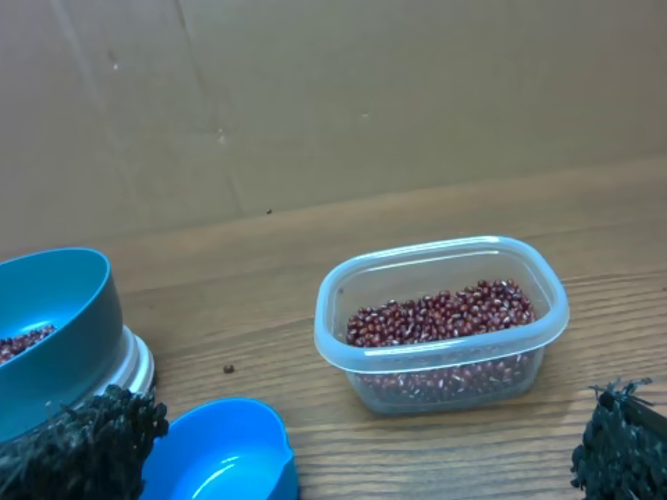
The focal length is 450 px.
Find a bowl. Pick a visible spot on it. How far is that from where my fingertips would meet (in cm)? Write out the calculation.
Where the fingertips would meet: at (373, 413), depth ≈ 9.5 cm
Bowl: at (407, 375), depth ≈ 26.7 cm
Forward = object depth - fingertip depth = 26.7 - 9.5 = 17.2 cm
Right of the fingertips ≈ 2.0 cm
Down from the fingertips ≈ 4.1 cm
Distance = √(forward² + right² + down²) = √(17.2² + 2.0² + 4.1²) = 17.8 cm
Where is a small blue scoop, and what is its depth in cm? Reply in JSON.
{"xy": [221, 457], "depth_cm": 28.6}
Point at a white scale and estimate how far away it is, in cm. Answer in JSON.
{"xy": [132, 370], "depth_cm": 34.4}
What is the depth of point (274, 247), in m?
0.542
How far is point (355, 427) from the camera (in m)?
0.303
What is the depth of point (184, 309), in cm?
45.9
